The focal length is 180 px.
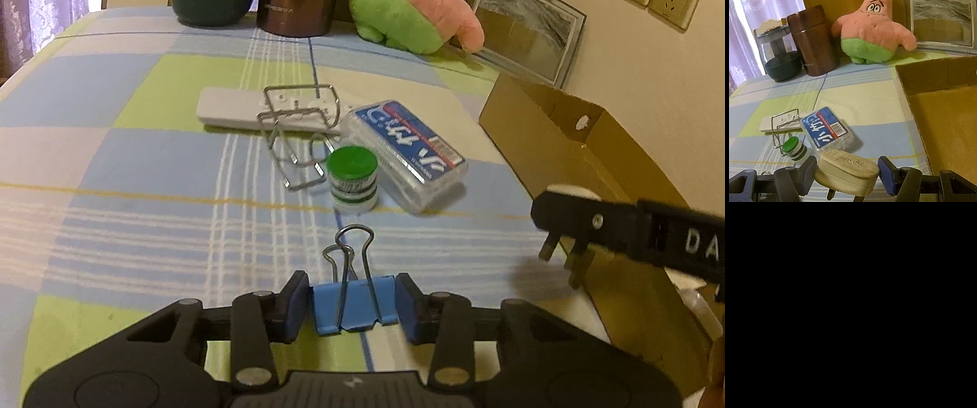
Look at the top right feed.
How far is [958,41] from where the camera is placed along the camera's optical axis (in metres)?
0.43

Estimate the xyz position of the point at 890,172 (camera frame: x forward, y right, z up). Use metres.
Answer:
(0.102, 0.022, -0.042)

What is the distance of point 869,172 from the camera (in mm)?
115

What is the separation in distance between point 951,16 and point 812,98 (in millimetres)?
429

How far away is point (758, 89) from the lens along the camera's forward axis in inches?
21.51

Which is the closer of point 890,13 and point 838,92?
point 838,92

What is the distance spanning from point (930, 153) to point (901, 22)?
437mm

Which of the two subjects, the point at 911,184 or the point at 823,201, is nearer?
the point at 911,184

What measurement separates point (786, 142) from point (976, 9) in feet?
1.78

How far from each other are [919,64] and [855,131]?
0.519ft

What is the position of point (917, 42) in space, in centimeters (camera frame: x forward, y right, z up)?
(49.9, 18.9, 17.5)

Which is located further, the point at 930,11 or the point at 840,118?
the point at 930,11

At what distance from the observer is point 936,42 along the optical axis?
46.9 centimetres

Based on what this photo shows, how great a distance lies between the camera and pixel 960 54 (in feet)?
1.42

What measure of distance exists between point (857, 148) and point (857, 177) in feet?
0.48

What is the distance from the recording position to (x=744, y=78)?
156.4 cm

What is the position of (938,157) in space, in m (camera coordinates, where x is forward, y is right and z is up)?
(0.205, 0.109, -0.069)

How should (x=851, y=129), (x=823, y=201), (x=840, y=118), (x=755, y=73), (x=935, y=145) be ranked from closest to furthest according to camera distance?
(x=823, y=201), (x=935, y=145), (x=851, y=129), (x=840, y=118), (x=755, y=73)

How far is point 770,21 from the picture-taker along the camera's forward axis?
1098mm

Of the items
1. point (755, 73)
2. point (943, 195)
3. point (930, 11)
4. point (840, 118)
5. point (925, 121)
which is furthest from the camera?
point (755, 73)

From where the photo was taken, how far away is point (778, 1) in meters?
1.20

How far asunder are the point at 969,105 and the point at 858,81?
0.825 ft

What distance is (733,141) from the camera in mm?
338
